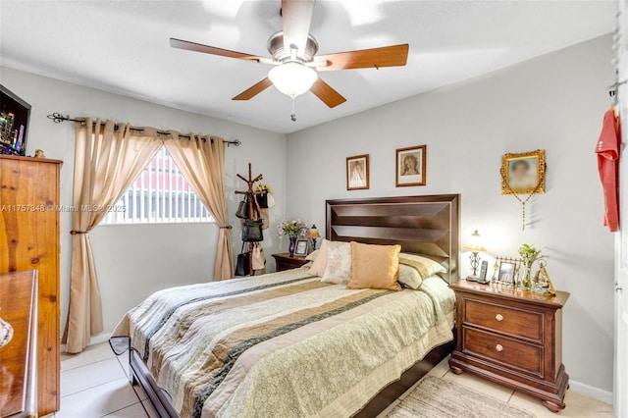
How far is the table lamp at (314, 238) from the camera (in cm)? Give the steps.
Edge pixels: (311, 226), (316, 249)
Physical size ≈ 32.0 cm
Apparent size = sqrt((316 - 311)^2 + (249 - 226)^2) = 24 px
Focal length ≈ 290 px
Distance from the camera = focal length * physical size / apparent size = 290 * 32.0 / 24 = 386.7 cm
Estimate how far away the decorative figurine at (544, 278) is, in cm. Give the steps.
Edge pixels: (540, 261), (553, 296)
Physical size ≈ 28.6 cm
Apparent size = sqrt((553 - 540)^2 + (296 - 261)^2) = 37 px
Distance from the camera = focal length * physical size / apparent size = 290 * 28.6 / 37 = 224.2 cm
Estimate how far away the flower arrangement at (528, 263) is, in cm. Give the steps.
Edge pixels: (528, 244), (528, 287)
Physical size ≈ 35.1 cm
Apparent size = 287 - 244 = 43 px
Distance from the camera = focal length * physical size / apparent size = 290 * 35.1 / 43 = 236.7 cm
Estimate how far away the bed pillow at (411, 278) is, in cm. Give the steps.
Edge pixels: (409, 265), (409, 288)
Physical size ≈ 20.4 cm
Apparent size = 288 - 265 = 23 px
Distance from the camera = focal length * physical size / apparent size = 290 * 20.4 / 23 = 257.2 cm
